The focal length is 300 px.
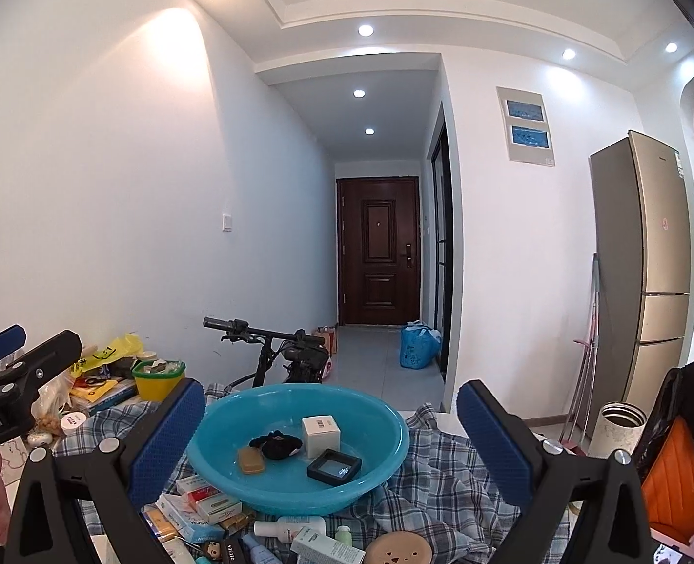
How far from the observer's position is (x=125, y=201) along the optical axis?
0.82 m

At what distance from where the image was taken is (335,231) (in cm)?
431.9

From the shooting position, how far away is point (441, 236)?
9.626ft

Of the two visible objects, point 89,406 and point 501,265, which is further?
point 501,265

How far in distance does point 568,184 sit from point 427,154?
6.537ft

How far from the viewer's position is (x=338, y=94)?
219.0cm

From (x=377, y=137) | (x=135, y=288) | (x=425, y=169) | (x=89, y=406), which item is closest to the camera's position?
(x=89, y=406)

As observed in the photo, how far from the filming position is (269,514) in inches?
12.18

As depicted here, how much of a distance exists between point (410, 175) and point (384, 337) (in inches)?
91.17

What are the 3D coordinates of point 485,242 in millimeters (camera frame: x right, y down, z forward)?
(766, -223, 1530)

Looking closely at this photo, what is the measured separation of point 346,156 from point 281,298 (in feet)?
8.73

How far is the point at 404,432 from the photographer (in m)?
0.41

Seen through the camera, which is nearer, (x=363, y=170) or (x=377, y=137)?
(x=377, y=137)

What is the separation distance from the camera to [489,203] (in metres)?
1.50

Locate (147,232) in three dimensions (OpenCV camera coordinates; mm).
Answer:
(-746, -194, 938)

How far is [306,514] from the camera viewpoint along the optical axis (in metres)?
0.29

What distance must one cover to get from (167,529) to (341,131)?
3530mm
